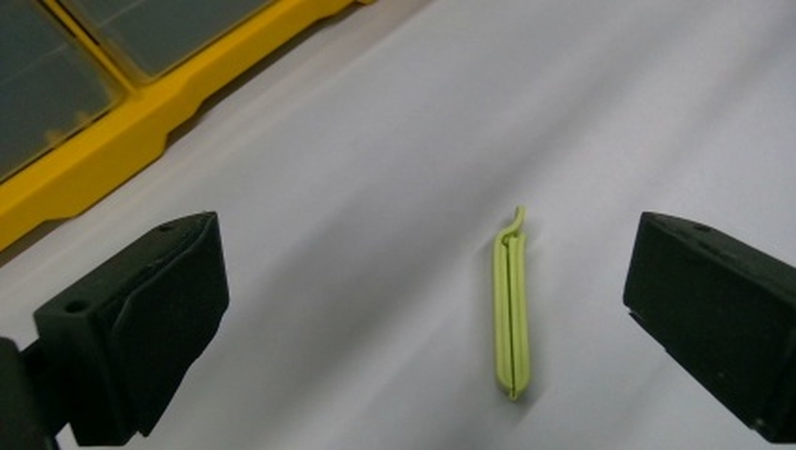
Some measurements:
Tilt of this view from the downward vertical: 29 deg
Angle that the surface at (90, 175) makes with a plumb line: 1 deg
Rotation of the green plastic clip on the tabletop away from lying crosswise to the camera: 84 deg
